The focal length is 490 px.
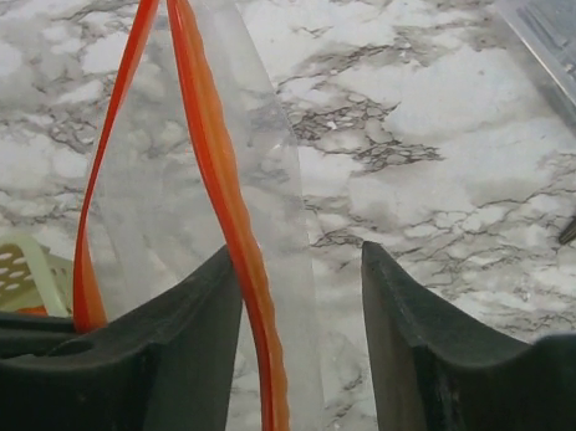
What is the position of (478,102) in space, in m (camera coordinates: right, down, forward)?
(0.153, -0.091, 0.379)

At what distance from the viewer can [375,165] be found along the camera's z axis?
0.379 m

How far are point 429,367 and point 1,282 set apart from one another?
0.364m

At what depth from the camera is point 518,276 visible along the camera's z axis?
0.349m

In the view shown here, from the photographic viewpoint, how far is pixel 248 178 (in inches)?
15.31

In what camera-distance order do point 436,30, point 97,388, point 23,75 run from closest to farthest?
point 97,388 → point 436,30 → point 23,75

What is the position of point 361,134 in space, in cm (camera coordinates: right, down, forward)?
(5.9, -6.5, 38.5)

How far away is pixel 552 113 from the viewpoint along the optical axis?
37.0 cm

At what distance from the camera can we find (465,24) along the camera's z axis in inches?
15.54

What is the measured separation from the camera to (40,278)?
0.986 feet

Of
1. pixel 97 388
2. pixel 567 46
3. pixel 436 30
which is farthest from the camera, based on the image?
pixel 436 30

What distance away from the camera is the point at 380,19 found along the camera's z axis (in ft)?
1.328

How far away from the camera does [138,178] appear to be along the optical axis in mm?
399

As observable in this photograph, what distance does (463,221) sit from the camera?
36.2 centimetres

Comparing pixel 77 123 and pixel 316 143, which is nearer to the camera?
pixel 316 143

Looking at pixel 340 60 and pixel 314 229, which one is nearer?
pixel 314 229

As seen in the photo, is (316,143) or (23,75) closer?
(316,143)

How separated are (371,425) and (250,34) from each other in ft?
1.062

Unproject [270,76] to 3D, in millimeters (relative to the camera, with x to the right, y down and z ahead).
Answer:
(-14, -117, 405)

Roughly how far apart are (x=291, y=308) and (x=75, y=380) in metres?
0.320

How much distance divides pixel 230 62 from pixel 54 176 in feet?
0.566

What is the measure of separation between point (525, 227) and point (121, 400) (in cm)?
35.7

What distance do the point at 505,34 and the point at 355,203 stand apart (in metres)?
0.193
